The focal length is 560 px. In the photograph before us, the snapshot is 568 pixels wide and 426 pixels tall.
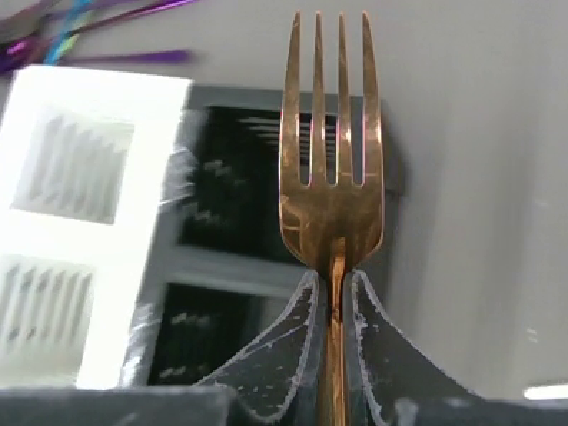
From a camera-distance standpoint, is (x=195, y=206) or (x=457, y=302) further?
(x=457, y=302)

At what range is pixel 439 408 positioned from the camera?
0.106ft

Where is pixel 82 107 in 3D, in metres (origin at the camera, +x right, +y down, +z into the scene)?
(-0.121, -0.064, 0.354)

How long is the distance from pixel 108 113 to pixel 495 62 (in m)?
0.261

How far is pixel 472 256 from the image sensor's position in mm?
360

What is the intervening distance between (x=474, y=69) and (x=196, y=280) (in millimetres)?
246

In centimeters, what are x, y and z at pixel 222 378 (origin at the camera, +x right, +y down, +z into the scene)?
(-0.9, 2.3, 8.1)

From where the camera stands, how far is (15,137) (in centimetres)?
33.6

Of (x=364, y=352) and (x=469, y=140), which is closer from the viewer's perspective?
(x=364, y=352)

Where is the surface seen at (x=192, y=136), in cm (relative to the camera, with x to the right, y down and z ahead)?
(-4.7, -4.0, 29.8)

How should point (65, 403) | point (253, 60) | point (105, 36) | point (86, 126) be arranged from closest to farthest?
point (65, 403)
point (86, 126)
point (253, 60)
point (105, 36)

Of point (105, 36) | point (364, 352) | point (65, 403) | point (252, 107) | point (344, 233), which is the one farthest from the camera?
point (105, 36)

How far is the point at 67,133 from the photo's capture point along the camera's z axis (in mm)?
358

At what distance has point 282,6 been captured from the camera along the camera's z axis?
44.8 centimetres

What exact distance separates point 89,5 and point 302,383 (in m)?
0.506

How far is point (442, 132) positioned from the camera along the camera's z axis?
384mm

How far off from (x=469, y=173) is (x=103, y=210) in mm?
253

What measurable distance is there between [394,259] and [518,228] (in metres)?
0.085

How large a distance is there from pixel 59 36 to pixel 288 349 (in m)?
0.497

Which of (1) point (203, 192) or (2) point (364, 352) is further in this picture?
(1) point (203, 192)

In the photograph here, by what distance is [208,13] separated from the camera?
18.46 inches

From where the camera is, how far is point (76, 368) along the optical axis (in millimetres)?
397

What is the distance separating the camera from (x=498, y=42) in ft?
1.256
